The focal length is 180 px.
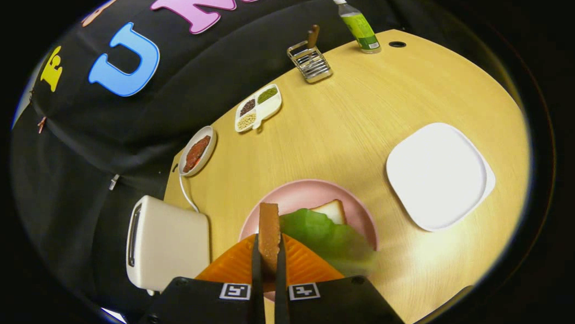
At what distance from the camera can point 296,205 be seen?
25.8 cm

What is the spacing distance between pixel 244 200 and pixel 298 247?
23.8 cm

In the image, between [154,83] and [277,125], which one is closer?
[277,125]

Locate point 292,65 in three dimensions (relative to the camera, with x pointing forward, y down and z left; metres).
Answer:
(0.549, -0.393, -0.025)

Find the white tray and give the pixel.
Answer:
(437, 173)

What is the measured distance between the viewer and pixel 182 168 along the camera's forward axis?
0.56m

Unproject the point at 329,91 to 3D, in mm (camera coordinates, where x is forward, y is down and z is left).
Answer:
(368, -181, -96)

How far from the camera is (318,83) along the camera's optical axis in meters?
0.41

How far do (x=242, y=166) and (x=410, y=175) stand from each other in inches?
13.13

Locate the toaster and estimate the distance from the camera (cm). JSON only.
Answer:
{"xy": [166, 241], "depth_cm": 22.3}

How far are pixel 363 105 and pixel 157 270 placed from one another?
0.48m

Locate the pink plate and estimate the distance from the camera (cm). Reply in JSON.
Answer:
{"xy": [300, 192], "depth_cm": 26.2}

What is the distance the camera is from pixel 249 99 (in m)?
0.54

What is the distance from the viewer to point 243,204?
33.2 cm

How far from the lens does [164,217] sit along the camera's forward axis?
0.25 meters

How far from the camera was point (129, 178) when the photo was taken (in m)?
0.73

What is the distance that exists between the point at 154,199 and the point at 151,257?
0.12 meters

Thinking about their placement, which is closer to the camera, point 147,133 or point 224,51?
point 224,51

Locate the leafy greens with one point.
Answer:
[327, 235]

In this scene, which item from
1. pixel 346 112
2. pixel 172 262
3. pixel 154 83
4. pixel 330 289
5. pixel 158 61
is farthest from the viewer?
pixel 154 83

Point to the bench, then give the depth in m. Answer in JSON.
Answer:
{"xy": [355, 111], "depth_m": 0.300}

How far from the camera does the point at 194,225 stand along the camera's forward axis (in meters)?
0.29
